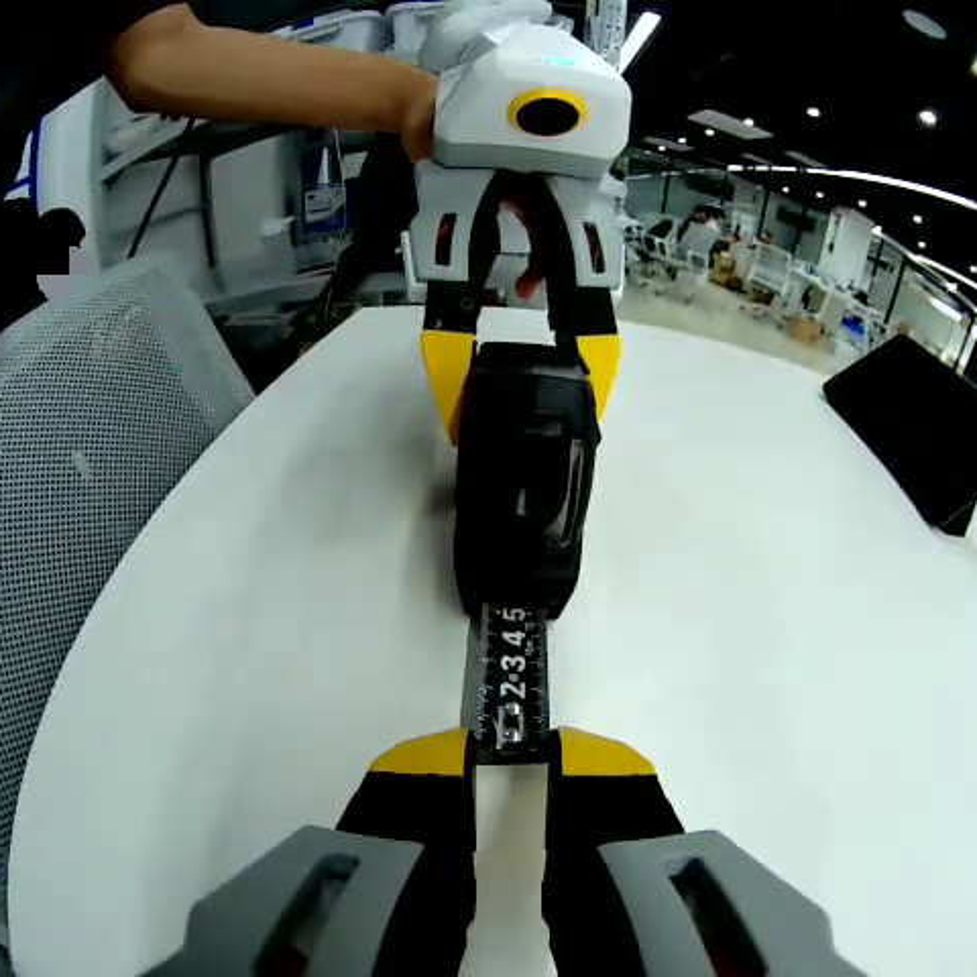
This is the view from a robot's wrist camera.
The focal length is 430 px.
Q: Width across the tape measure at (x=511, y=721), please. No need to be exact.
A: That'd be about 21 mm.
